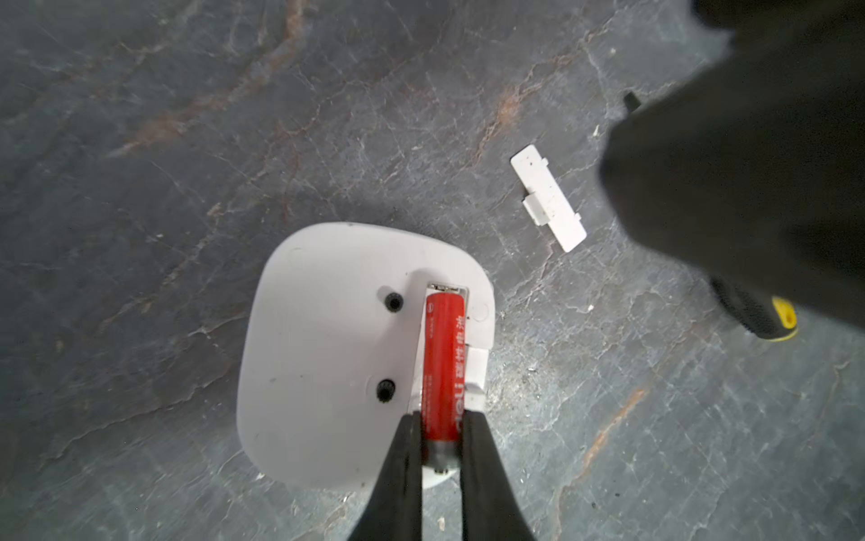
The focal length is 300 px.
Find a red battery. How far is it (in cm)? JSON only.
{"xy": [443, 393], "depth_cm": 8.0}
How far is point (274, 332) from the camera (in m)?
0.101
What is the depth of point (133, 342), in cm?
12.6
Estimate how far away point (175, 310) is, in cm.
13.0
